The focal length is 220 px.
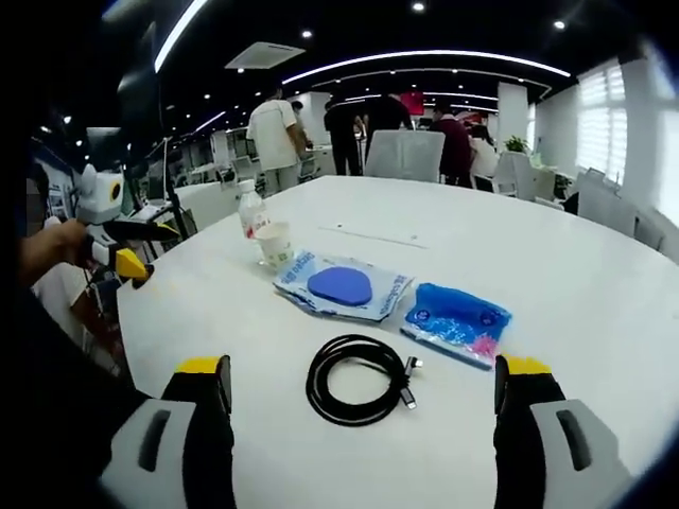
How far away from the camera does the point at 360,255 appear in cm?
47.3

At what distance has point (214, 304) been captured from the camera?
359 millimetres

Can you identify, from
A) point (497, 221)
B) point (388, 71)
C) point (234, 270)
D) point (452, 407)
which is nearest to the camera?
point (452, 407)

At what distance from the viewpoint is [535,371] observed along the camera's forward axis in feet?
0.21

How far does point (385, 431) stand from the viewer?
0.591 ft

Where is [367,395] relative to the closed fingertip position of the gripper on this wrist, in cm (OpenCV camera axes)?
(0.0, 9.7, 9.1)

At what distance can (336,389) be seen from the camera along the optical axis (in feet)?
0.74

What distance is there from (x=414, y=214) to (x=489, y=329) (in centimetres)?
46.0

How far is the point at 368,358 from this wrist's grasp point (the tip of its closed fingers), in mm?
145

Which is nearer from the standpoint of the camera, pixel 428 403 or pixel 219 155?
pixel 428 403

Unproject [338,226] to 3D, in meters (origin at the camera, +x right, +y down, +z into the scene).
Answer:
(-0.051, -0.088, 0.604)

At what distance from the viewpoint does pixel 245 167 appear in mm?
3640

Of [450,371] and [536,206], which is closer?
[450,371]

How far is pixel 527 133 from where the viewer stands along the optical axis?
3263mm

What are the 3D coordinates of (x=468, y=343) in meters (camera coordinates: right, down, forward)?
(0.139, 0.106, 0.246)

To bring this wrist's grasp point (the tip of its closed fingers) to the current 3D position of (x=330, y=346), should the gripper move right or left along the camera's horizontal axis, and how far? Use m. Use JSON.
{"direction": "left", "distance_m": 0.047}

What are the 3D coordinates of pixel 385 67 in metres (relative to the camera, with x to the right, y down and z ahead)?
(0.647, -4.489, 3.815)

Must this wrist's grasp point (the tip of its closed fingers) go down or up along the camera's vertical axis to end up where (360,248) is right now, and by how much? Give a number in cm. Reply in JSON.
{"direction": "up", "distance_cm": 7.8}

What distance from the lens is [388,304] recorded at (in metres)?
0.31

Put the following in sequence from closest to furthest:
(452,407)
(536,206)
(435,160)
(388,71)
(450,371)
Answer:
(452,407) < (450,371) < (536,206) < (435,160) < (388,71)

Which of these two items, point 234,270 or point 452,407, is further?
point 234,270

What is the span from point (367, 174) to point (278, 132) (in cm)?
90.1

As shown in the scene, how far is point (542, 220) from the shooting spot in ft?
2.01

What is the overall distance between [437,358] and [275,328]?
234 millimetres

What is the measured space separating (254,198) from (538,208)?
1036mm

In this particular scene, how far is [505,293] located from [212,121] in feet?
22.18

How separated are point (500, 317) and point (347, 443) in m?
0.23
